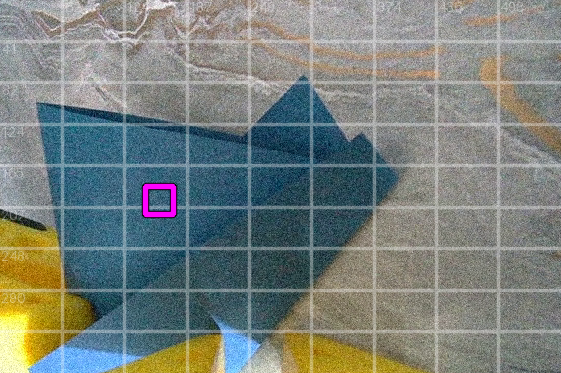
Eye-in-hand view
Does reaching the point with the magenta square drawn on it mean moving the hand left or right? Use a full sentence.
Relative to the end effector, the point with the magenta square drawn on it falls on the left.

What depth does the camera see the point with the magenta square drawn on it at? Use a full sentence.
The distance between the lens and the point with the magenta square drawn on it is 9.1 cm.

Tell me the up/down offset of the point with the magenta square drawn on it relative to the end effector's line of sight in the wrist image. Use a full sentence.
The vertical component of the point with the magenta square drawn on it's offset from the gripper axis, in the wrist image, is 3.3 cm up.

